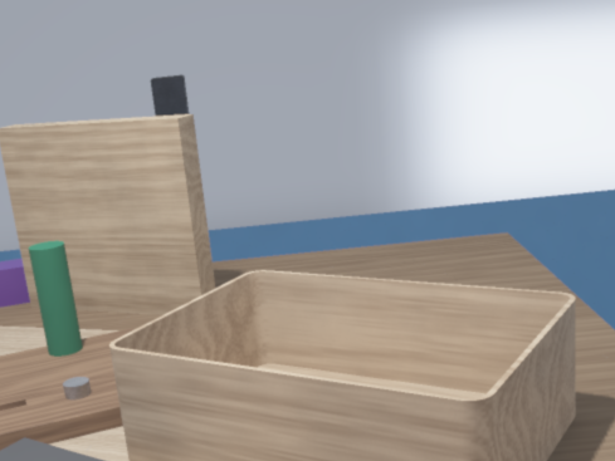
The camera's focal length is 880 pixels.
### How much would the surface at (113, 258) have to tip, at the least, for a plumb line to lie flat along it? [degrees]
0°

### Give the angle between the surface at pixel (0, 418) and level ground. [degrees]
3°

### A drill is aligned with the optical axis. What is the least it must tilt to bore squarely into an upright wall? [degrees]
13°

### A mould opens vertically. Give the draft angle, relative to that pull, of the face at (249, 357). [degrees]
0°

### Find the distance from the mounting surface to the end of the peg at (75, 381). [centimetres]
0.8 cm

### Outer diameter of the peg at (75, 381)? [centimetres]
1.4 cm

